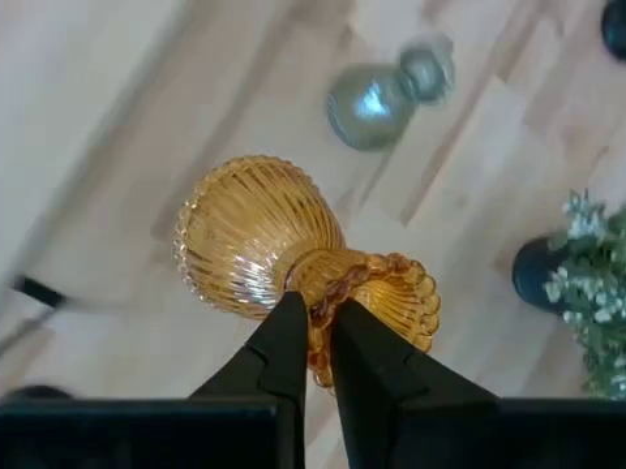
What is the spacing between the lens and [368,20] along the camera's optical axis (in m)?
0.35

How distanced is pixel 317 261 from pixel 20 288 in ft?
0.88

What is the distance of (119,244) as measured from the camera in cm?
29.9

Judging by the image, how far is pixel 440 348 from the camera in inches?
14.88

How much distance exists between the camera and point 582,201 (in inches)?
11.01

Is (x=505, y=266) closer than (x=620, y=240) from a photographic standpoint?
No

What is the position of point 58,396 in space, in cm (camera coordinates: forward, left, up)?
(29.1, 18.6, -11.9)

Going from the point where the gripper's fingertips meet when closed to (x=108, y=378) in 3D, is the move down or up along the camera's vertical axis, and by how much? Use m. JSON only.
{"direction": "down", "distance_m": 0.087}

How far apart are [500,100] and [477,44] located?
0.171ft

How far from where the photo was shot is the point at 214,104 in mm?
315

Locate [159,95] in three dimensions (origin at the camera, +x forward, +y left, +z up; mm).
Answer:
(303, 113, 102)

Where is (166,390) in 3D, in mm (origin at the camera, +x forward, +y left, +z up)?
(313, 112, -119)

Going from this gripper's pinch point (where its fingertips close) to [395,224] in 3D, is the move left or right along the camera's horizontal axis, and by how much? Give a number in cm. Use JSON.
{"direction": "right", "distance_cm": 6.7}

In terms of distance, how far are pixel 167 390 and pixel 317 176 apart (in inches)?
8.00

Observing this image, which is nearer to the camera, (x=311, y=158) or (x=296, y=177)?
(x=296, y=177)

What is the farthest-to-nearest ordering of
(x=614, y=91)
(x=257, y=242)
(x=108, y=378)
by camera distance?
(x=614, y=91) > (x=108, y=378) > (x=257, y=242)

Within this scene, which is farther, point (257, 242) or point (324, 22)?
point (324, 22)

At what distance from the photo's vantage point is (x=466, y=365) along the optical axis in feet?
1.27

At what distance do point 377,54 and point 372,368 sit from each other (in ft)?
1.09

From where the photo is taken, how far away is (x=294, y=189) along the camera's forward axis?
6.05 inches

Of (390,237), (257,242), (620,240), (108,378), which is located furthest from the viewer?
(390,237)

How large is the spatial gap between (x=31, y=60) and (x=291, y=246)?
0.27m

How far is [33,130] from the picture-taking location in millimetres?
280

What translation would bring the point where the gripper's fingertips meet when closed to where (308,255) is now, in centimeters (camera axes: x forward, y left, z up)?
(1.7, 0.3, 1.4)

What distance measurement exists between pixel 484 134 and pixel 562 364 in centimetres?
22.9

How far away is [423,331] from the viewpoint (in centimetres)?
11.0

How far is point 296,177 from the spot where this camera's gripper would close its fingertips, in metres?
0.07
